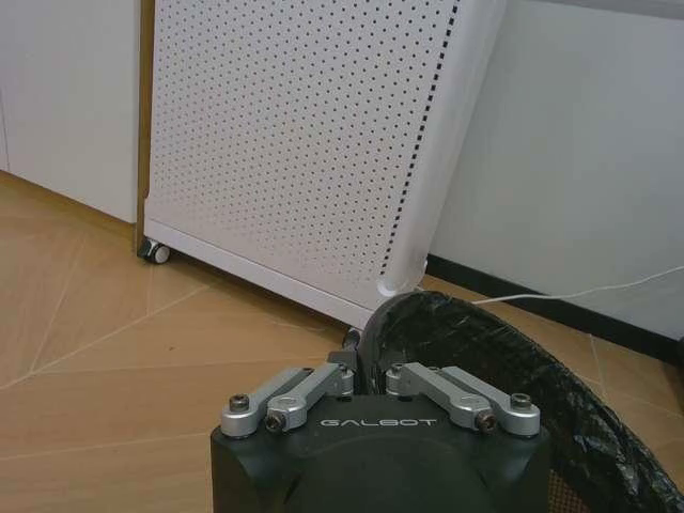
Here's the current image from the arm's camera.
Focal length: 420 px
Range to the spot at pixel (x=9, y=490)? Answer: 42.8 cm
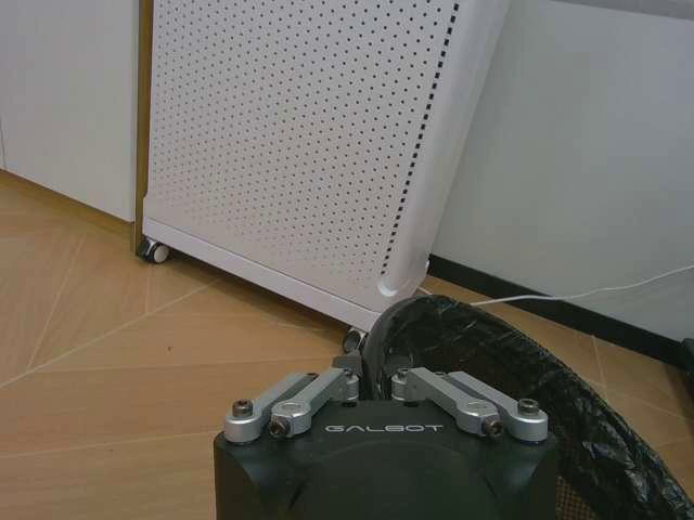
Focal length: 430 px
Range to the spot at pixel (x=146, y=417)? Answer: 54.9 cm
